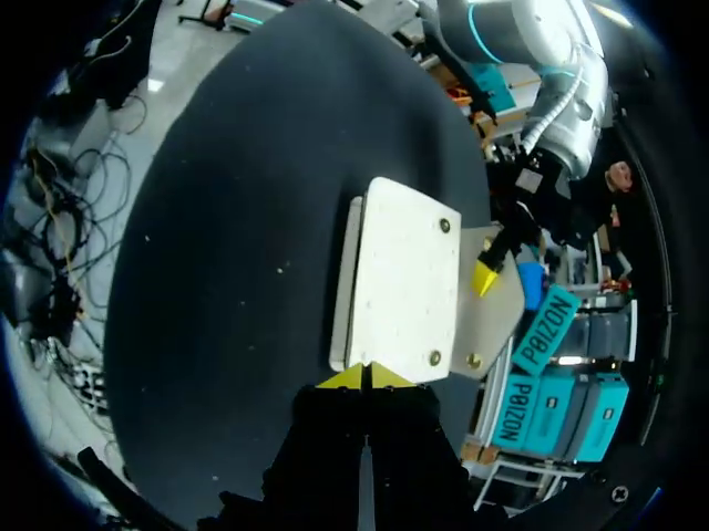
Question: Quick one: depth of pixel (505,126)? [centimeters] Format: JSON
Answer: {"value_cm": 248.9}

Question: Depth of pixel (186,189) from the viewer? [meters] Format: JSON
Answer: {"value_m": 0.141}

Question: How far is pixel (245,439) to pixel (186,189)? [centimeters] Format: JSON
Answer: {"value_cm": 22.8}

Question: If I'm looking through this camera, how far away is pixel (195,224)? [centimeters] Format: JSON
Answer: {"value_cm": 14.9}

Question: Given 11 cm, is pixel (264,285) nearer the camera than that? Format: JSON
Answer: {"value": false}

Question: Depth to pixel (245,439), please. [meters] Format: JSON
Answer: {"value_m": 0.158}

